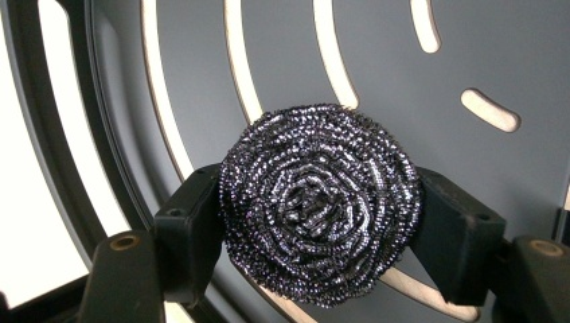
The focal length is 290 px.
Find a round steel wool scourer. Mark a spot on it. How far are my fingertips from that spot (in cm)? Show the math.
Where the fingertips would meet: at (307, 178), depth ≈ 11.2 cm
Round steel wool scourer: at (321, 190), depth ≈ 7.7 cm
Ahead = object depth - fingertip depth = 7.7 - 11.2 = -3.5 cm
Right of the fingertips ≈ 0.1 cm
Down from the fingertips ≈ 0.1 cm
Distance = sqrt(ahead^2 + right^2 + down^2) = sqrt((-3.5)^2 + 0.1^2 + 0.1^2) = 3.5 cm
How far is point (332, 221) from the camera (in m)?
0.078
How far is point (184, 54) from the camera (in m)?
0.135
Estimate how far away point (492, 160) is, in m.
0.123
